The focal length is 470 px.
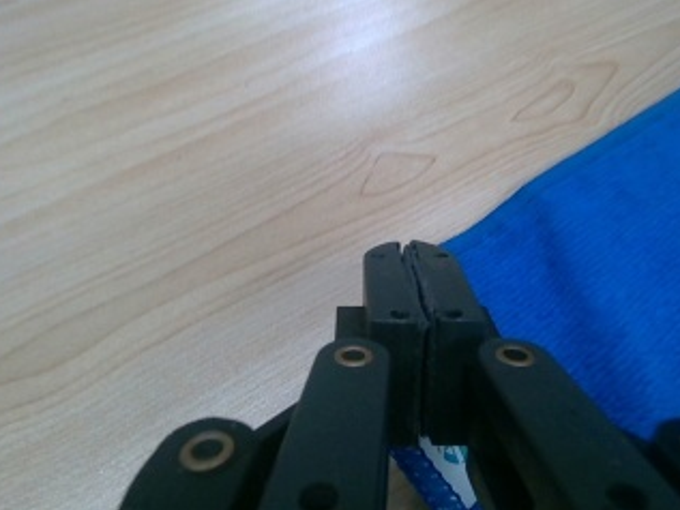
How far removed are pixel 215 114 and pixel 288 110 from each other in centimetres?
2.7

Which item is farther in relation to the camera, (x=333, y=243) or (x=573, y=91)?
(x=573, y=91)

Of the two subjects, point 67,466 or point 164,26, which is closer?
point 67,466

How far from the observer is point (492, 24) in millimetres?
204

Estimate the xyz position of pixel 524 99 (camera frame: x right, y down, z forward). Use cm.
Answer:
(7.3, -6.2, 18.1)

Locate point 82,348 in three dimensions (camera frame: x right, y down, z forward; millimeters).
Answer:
(-71, 26, 130)

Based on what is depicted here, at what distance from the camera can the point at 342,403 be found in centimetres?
6.3

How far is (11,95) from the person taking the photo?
0.179 m

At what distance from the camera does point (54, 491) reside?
113 millimetres

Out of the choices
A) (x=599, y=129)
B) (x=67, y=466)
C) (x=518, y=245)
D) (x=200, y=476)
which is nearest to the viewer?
(x=200, y=476)

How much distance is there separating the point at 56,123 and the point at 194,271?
0.085 meters

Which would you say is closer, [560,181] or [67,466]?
[67,466]

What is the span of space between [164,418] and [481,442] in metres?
0.084

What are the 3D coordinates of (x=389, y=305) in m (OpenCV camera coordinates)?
(0.009, 0.009, 0.085)

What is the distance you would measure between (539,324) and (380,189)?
0.068m

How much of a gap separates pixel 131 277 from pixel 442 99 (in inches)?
5.09

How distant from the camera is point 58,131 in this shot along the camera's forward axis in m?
0.170

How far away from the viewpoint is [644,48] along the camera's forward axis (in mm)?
198

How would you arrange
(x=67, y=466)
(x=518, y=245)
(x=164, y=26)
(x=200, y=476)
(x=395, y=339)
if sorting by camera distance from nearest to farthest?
1. (x=200, y=476)
2. (x=395, y=339)
3. (x=67, y=466)
4. (x=518, y=245)
5. (x=164, y=26)

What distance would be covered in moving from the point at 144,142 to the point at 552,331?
14.7 cm

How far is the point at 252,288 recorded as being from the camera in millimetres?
140

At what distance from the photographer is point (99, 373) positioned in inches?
5.00

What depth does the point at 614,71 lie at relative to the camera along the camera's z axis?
0.624 feet
